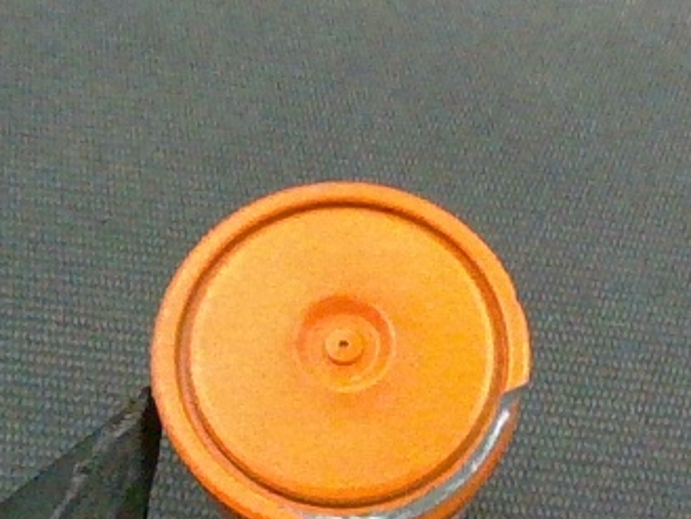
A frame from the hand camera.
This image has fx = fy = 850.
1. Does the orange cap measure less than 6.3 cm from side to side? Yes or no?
Yes
